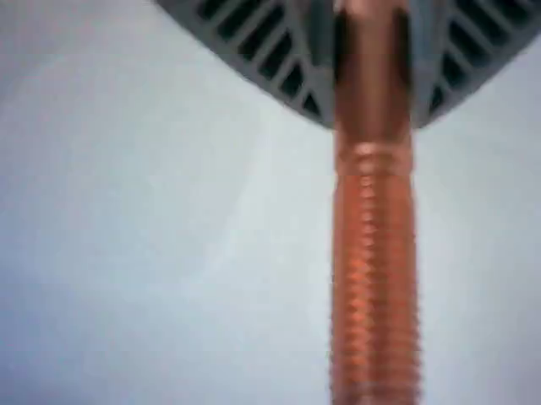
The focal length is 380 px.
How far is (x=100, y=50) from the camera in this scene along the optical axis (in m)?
0.17

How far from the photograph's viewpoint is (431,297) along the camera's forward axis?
20.4 cm

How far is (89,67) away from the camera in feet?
0.56

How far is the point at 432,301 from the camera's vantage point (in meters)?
0.20

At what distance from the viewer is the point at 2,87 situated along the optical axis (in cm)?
17.8

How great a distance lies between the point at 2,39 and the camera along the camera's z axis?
0.17 m

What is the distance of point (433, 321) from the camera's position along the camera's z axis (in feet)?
0.69
